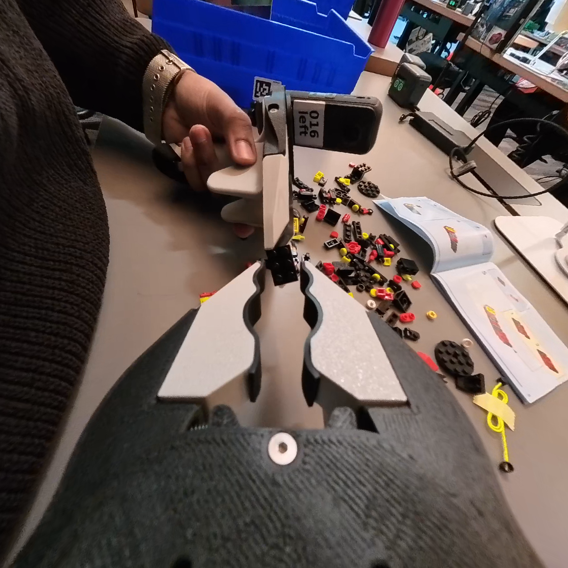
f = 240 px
The range from the camera to the open instruction booklet at (x=461, y=276) is 27 cm.
The grey table at (x=172, y=233) appears at a camera distance of 22 cm.
Between the blue bin at (x=261, y=52) and the round black plate at (x=453, y=358), the one that lies farther from the camera is the blue bin.
